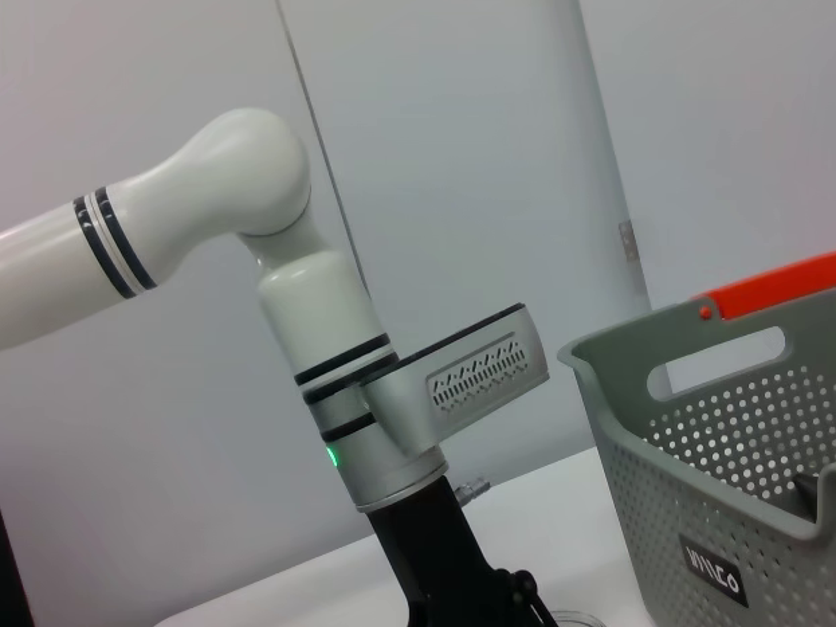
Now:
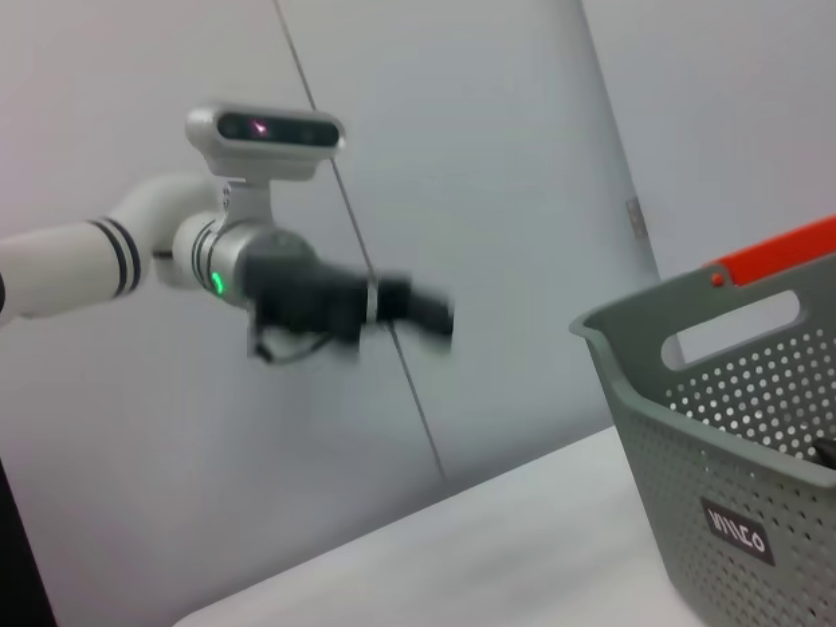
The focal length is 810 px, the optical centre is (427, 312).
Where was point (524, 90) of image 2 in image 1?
[523, 110]
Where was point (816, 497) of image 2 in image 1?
[791, 546]
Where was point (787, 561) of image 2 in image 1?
[760, 605]
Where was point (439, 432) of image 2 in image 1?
hidden
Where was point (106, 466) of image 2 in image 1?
[90, 465]
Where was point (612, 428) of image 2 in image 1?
[596, 451]
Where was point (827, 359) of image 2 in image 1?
[810, 395]
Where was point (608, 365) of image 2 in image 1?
[594, 397]
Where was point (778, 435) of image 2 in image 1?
[759, 468]
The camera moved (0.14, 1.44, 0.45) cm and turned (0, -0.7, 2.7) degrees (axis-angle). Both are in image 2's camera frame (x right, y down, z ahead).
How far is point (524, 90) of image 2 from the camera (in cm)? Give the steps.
In image 1: (523, 110)
Lens distortion: small
Corrected for the turn = (523, 110) rotated by (0, 0.7, -2.7) degrees = (523, 105)
Disparity in y = 105 - 90 = 15 px
Pixels from centre = 105 - 312 = -207 px
Depth = (focal length × move down - pixels from centre × move ahead) / disparity = (810 × 1.44 - (-207) × 0.45) / 15 = (1166.4 - (-93.15)) / 15 = 1259.55 / 15 = 84.0 cm
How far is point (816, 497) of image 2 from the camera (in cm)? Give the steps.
In image 1: (791, 546)
Lens distortion: small
Corrected for the turn = (791, 546) rotated by (0, 0.7, -2.7) degrees = (814, 530)
Disparity in y = 530 - 497 = 33 px
Pixels from centre = 530 - 312 = 218 px
Depth = (focal length × move down - pixels from centre × move ahead) / disparity = (810 × 1.44 - 218 × 0.45) / 33 = (1166.4 - 98.1) / 33 = 1068.3 / 33 = 32.4 cm
